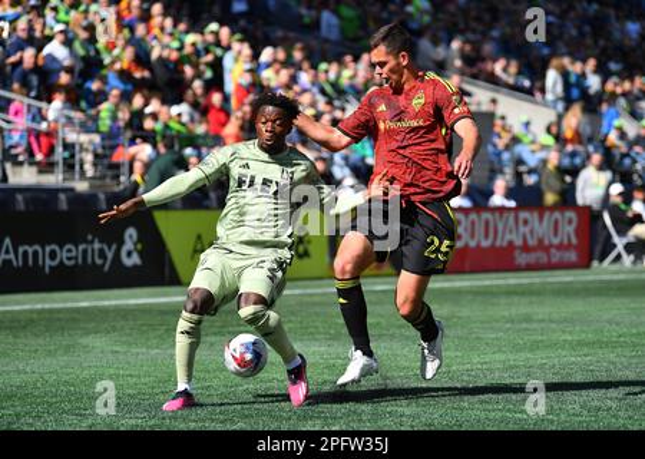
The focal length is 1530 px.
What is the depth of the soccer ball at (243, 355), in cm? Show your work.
Edge pixels: (245, 332), (245, 377)
True size ≈ 29.1 cm
Apparent size = 377 − 332 = 45 px
Depth = focal length × true size / apparent size = 1530 × 29.1 / 45 = 989.4 cm
